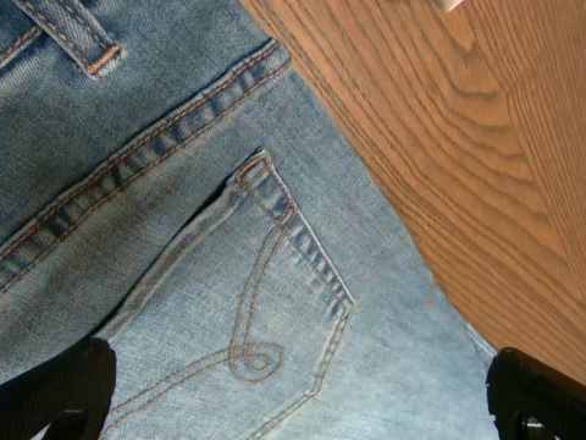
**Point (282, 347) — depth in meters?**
about 0.220 metres

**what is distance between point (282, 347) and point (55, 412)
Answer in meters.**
about 0.154 metres

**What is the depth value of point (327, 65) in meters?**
about 0.174 metres

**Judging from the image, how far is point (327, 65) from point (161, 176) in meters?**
about 0.086 metres

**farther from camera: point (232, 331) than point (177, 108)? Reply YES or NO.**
YES

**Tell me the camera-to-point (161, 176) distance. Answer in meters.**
about 0.156 metres

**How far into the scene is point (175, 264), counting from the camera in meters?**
about 0.172 metres

